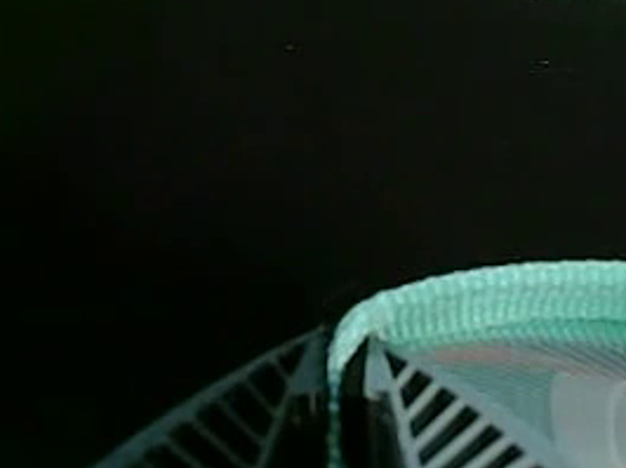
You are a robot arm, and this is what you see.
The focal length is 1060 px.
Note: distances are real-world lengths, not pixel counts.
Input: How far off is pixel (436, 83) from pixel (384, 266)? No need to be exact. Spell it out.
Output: forty-eight millimetres
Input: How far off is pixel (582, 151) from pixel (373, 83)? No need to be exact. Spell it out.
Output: fifty-seven millimetres
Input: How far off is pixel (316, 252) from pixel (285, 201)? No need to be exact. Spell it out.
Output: fifteen millimetres
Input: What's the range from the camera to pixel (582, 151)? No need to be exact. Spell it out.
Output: two hundred seventy millimetres
